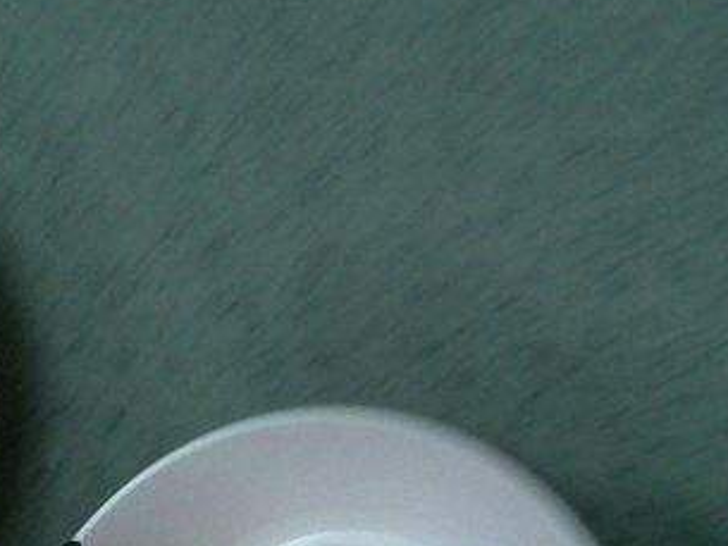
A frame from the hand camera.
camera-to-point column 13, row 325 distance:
25.3 cm.
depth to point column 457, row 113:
27.3 cm.
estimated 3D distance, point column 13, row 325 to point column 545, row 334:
14.0 cm.
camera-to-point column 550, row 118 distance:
27.1 cm.
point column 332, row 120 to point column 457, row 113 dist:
3.5 cm.
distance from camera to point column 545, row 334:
24.2 cm.
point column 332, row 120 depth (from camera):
27.5 cm.
